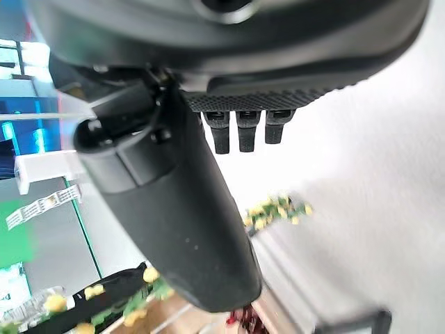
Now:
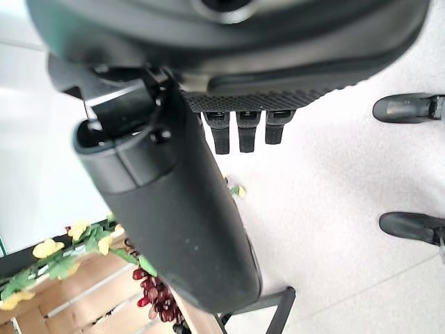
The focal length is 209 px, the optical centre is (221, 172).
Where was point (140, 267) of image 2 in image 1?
hidden
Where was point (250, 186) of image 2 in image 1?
[316, 204]
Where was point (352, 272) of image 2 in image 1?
out of view
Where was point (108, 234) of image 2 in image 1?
hidden
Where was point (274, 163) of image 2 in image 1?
[340, 177]
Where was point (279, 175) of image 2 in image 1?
[348, 189]
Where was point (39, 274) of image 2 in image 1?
[147, 295]
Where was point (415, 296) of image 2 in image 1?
out of view
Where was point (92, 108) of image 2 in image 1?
on the gripper
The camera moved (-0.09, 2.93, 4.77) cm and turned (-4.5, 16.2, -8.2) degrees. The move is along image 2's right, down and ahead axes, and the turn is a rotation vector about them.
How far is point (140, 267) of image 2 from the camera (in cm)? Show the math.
Same point in image 1: hidden, so can't triangulate
Depth ≈ 47.9 cm
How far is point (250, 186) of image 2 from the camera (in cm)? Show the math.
Same point in image 1: (316, 204)
Lens distortion: small
With the camera's turn undone = (316, 204) rotated by (4.5, -16.2, 8.2) degrees = (247, 194)
Parallax in y = 194 − 186 = 8 px, too small to triangulate
Depth ≈ 73.0 cm
